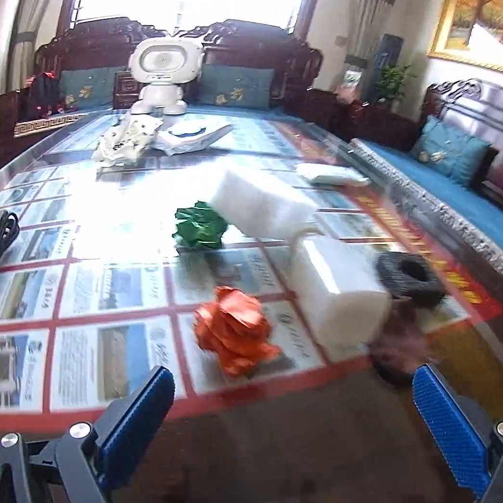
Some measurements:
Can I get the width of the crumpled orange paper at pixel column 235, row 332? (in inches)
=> 1.9 inches
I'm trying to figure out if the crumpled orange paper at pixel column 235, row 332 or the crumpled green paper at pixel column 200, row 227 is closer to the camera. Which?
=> the crumpled orange paper
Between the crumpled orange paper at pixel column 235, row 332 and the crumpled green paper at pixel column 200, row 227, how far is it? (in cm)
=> 13.2 centimetres
